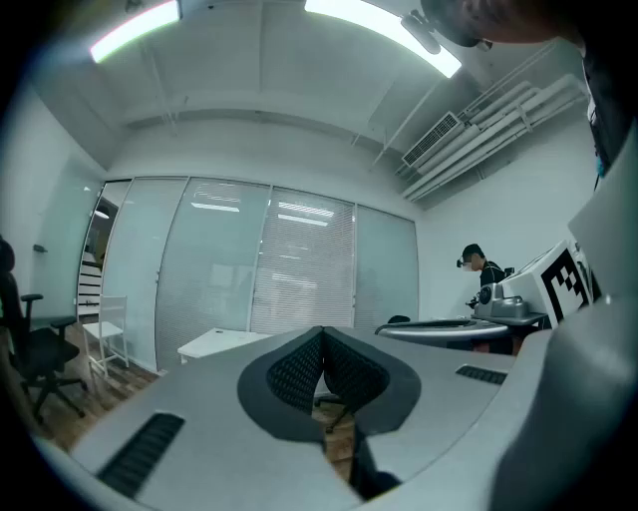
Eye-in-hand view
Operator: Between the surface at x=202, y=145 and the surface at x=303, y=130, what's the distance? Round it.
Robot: Approximately 147 centimeters
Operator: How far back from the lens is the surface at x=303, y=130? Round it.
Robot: Approximately 191 centimeters
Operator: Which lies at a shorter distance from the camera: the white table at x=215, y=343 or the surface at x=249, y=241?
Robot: The white table at x=215, y=343
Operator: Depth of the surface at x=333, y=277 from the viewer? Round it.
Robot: Approximately 160 centimeters
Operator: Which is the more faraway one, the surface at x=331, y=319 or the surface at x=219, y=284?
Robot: The surface at x=331, y=319
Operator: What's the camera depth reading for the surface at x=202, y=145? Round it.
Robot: Approximately 147 centimeters
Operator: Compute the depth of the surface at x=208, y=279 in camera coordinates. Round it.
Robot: Approximately 127 centimeters
